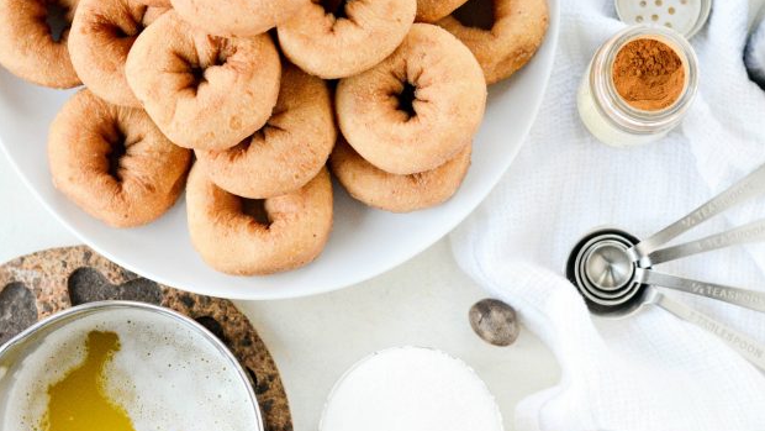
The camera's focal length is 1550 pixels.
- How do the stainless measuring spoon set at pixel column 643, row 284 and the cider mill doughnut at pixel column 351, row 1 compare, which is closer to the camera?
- The cider mill doughnut.
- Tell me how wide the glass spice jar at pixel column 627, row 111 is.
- Approx. 4.6 centimetres.
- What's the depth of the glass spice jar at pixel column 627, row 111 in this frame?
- Approx. 67.0 centimetres.
